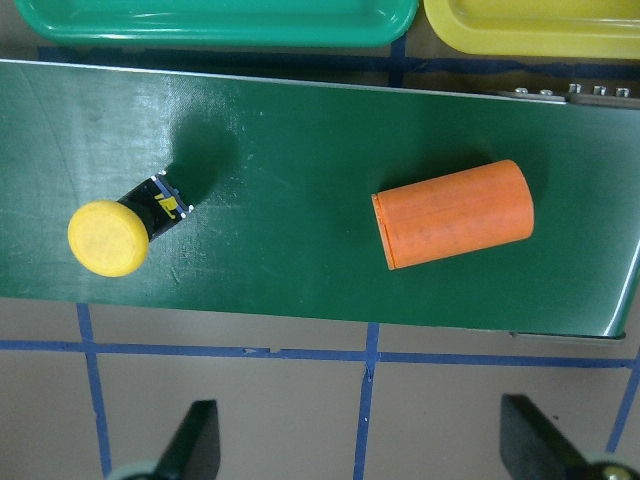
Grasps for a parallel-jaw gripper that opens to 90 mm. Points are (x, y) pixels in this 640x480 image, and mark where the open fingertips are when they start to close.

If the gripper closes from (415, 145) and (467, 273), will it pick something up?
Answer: Yes

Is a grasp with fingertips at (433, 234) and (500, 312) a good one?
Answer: No

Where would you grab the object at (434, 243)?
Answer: [[438, 157], [455, 262]]

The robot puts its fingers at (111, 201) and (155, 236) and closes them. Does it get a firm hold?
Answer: No

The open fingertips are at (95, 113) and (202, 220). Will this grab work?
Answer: No

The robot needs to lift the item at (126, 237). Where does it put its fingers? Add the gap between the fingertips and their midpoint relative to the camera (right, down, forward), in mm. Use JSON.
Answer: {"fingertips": [[92, 175], [170, 264]], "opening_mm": 62, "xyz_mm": [-104, -10, 255]}

